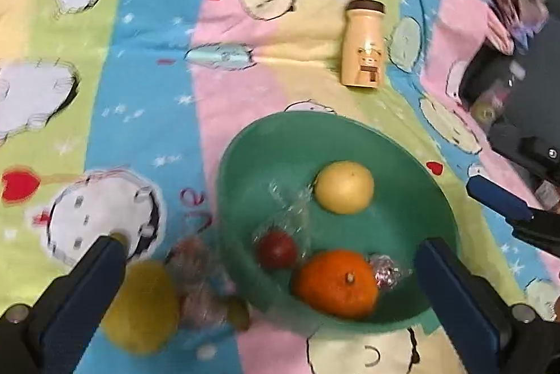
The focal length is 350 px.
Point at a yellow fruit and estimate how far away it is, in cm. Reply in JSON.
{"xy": [344, 187], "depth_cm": 31.4}
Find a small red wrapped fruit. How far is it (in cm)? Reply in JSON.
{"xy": [276, 249], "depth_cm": 26.3}
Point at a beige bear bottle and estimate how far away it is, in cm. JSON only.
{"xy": [362, 48], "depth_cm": 50.6}
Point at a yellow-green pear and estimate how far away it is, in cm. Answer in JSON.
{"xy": [142, 308], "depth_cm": 17.9}
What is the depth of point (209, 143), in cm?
36.1
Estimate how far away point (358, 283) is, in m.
0.231
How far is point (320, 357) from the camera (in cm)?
22.4
